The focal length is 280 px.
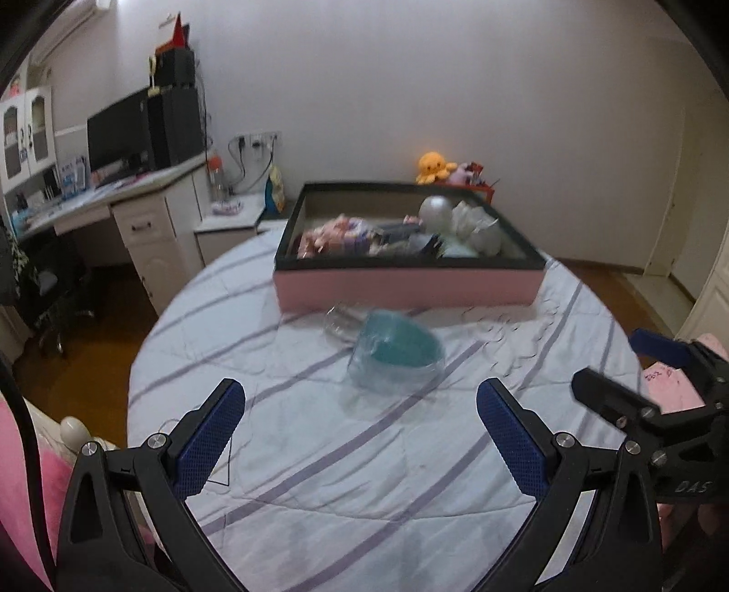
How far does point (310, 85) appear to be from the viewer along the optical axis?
3.245 feet

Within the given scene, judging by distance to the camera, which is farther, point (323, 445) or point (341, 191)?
point (341, 191)

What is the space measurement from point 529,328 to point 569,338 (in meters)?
0.051

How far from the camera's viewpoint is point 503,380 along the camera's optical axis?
0.194 metres

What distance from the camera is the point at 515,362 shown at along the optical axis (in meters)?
0.208

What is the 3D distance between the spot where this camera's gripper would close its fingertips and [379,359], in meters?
0.070

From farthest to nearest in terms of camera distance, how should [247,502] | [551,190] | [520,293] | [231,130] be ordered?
[551,190], [231,130], [520,293], [247,502]

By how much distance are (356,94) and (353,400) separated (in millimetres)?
1323

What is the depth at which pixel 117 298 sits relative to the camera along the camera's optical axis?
1.286m

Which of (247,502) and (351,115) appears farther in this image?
(351,115)

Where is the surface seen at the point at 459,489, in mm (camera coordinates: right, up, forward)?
(60, -112, 131)

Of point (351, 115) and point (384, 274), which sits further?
point (351, 115)

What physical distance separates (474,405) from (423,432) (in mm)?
45

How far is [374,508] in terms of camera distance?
12.4cm

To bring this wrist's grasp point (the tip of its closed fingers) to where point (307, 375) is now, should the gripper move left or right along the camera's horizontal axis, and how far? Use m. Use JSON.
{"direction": "left", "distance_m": 0.037}

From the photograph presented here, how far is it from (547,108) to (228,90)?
1678 mm

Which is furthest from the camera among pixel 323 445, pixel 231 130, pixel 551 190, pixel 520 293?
pixel 551 190

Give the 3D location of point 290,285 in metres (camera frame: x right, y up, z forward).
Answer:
(-0.059, 0.013, 0.239)

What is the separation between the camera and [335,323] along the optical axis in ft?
0.795

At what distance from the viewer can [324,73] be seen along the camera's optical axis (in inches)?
37.70

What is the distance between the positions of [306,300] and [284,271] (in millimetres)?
35

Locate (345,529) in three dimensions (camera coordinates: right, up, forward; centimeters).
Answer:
(-0.7, -12.4, 11.4)

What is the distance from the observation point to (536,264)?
239 millimetres

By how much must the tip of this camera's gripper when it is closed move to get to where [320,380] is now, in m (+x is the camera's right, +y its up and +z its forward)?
(-0.027, -0.023, 0.065)

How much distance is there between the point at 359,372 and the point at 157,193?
100.7cm

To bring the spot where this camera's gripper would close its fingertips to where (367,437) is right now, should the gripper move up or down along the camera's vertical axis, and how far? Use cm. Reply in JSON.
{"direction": "down", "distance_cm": 5.2}

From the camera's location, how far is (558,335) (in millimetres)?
229
